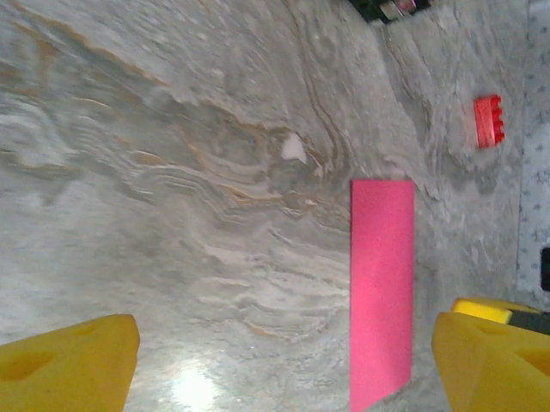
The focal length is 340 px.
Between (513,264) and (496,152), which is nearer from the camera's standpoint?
(496,152)

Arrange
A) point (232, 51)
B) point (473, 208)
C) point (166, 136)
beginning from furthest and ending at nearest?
point (473, 208) > point (232, 51) > point (166, 136)

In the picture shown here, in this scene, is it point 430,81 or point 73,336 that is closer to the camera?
point 73,336

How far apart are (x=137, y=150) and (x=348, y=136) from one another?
157 millimetres

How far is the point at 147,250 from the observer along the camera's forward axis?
0.499 feet

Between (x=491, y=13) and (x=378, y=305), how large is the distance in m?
0.456

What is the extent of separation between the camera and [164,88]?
155mm

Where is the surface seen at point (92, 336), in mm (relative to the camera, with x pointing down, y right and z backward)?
(29, -43, -76)

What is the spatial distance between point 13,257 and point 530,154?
0.814 m

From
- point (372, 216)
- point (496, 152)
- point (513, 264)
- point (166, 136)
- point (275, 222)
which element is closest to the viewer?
point (166, 136)

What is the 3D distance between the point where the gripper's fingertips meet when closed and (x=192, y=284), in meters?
0.088

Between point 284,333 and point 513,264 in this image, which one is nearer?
point 284,333

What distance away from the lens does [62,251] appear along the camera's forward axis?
13.0 centimetres

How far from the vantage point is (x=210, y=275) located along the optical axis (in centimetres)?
17.5

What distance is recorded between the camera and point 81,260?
0.440 ft

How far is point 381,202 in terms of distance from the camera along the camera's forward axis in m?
0.286

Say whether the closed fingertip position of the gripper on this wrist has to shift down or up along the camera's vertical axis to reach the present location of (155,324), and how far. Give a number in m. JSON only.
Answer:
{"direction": "down", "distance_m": 0.020}

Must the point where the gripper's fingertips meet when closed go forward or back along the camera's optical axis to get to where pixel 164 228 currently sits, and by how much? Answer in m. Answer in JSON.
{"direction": "forward", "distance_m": 0.065}

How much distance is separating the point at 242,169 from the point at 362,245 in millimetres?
130

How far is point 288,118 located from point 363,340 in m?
0.187

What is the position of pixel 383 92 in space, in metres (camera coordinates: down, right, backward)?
(-0.097, 0.088, -0.284)

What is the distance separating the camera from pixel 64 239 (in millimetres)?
130

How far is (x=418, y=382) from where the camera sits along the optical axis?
348mm

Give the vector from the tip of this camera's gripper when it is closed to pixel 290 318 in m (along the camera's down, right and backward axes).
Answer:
(0.037, 0.006, -0.123)

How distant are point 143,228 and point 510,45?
2.094ft

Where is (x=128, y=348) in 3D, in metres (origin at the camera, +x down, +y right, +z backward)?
(0.038, -0.040, -0.089)

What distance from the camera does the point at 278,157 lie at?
0.205m
